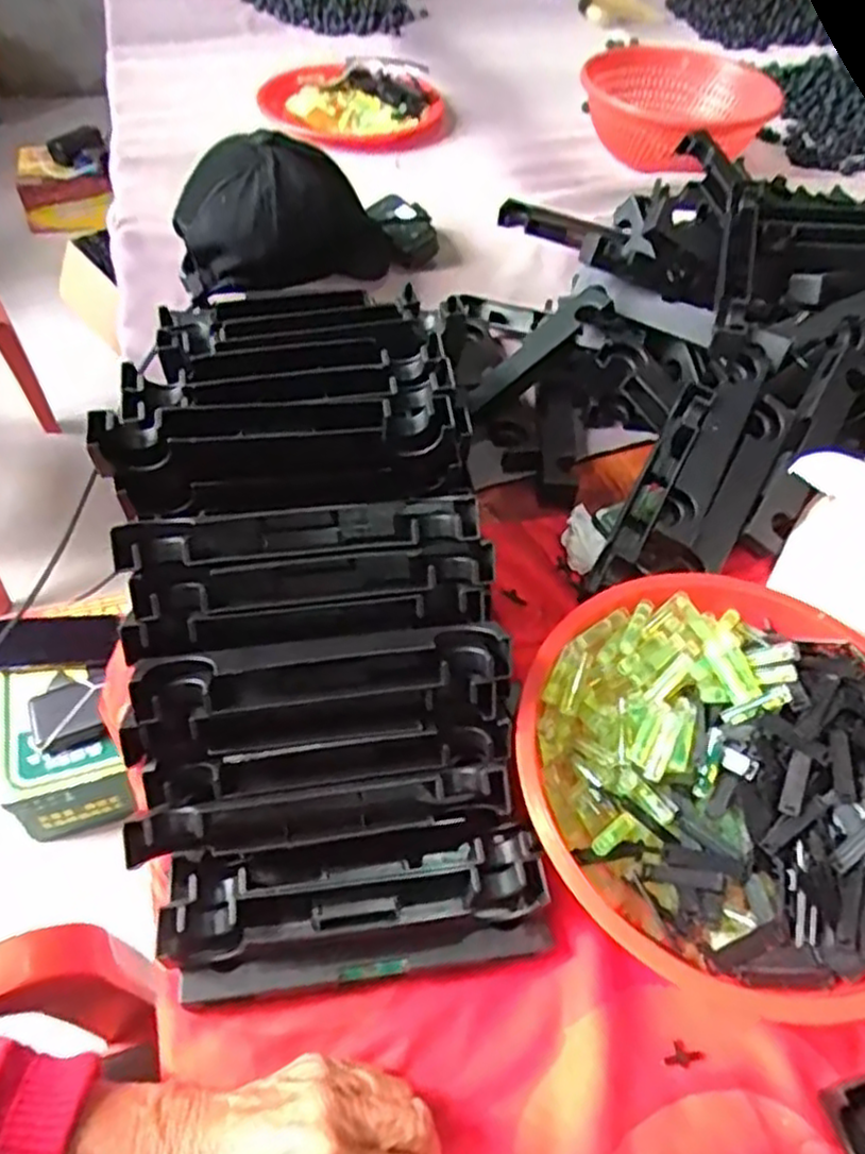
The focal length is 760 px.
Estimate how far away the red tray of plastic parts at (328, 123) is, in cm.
106.6
